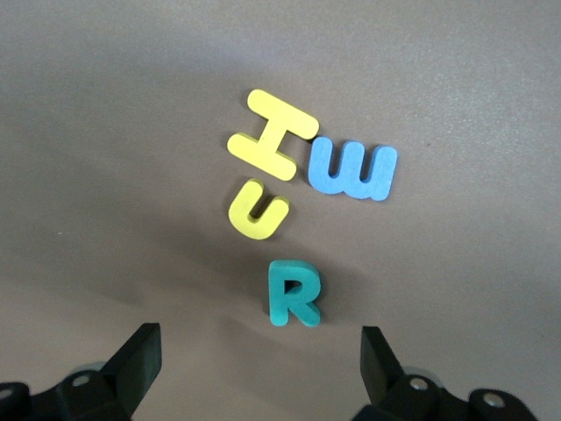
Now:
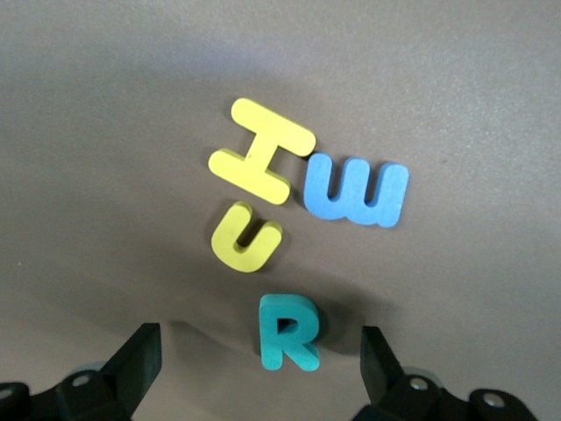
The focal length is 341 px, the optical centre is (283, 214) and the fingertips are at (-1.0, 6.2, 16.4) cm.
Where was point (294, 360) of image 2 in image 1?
[298, 317]
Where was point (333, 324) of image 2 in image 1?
[332, 285]
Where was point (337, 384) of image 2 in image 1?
[335, 340]
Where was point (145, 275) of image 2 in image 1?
[168, 244]
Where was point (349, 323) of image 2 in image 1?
[345, 286]
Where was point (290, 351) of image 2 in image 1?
[295, 309]
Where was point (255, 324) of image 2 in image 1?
[265, 284]
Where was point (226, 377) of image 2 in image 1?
[238, 332]
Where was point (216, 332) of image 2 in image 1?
[230, 293]
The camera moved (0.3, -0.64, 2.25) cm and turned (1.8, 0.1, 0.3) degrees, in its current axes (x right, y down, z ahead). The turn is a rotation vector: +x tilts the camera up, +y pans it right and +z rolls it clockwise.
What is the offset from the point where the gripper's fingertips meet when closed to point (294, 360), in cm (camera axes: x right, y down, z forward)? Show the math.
In image 1: (298, 317)
Lens distortion: small
Corrected for the turn = (298, 317) rotated by (-1.8, -0.1, -0.3) degrees = (298, 329)
Disparity in y = 329 − 360 = -31 px
Pixels from centre = 329 − 214 = 115 px
Depth = (focal length × move down − pixels from centre × move ahead) ÷ disparity = (341 × (-0.64) − 115 × 2.25) ÷ (-31) = (-218.24 − 258.75) ÷ (-31) = -476.99 ÷ (-31) = 15.4 cm
Right of the camera = (x − centre x) × depth ÷ focal length = (294 − 283) × 15.4 ÷ 341 = 0.5 cm
Down from the camera = (y − centre y) × depth ÷ focal length = (360 − 214) × 15.4 ÷ 341 = 6.6 cm
From the fingertips = (right, down, depth) − fingertips = (0.5, 6.6, 15.4) − (-1.0, 6.2, 16.4) = (1.5, 0.4, -1.0) cm
Between the fingers? yes
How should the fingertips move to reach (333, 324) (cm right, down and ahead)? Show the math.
In image 1: (332, 285)
Lens distortion: small
Corrected for the turn = (332, 285) rotated by (-1.8, -0.1, -0.3) degrees = (332, 296)
Disparity in y = 296 − 324 = -28 px
Pixels from centre = 296 − 214 = 82 px
Depth = (focal length × move down − pixels from centre × move ahead) ÷ disparity = (341 × (-0.64) − 82 × 2.25) ÷ (-28) = (-218.24 − 184.5) ÷ (-28) = -402.74 ÷ (-28) = 14.4 cm
Right of the camera = (x − centre x) × depth ÷ focal length = (333 − 283) × 14.4 ÷ 341 = 2.1 cm
Down from the camera = (y − centre y) × depth ÷ focal length = (324 − 214) × 14.4 ÷ 341 = 4.6 cm
From the fingertips = (right, down, depth) − fingertips = (2.1, 4.6, 14.4) − (-1.0, 6.2, 16.4) = (3.1, -1.6, -2.0) cm
Between the fingers? maybe
